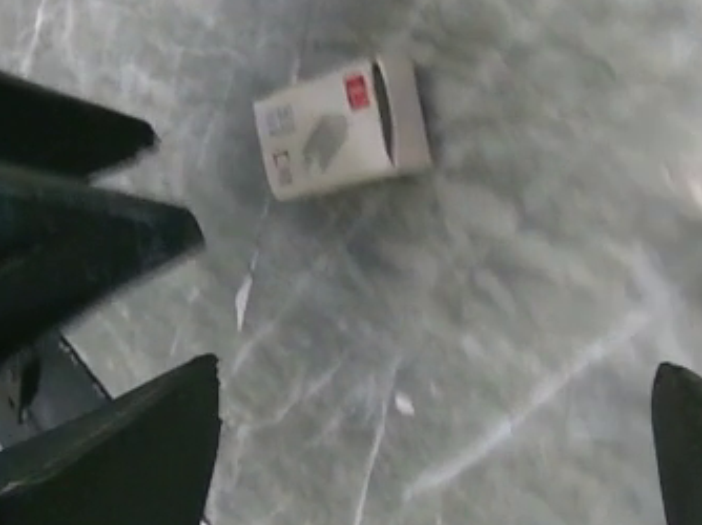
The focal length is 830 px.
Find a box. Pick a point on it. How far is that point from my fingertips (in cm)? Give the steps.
Where the fingertips would meet: at (433, 384), depth ≈ 14.9 cm
Box: at (343, 129), depth ≈ 23.2 cm
Forward = object depth - fingertip depth = 23.2 - 14.9 = 8.3 cm
Right of the fingertips ≈ -2.8 cm
Down from the fingertips ≈ -6.1 cm
Distance = sqrt(forward^2 + right^2 + down^2) = sqrt(8.3^2 + (-2.8)^2 + (-6.1)^2) = 10.7 cm
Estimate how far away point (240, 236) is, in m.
0.307
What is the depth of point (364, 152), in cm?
22.9
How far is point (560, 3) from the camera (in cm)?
19.8
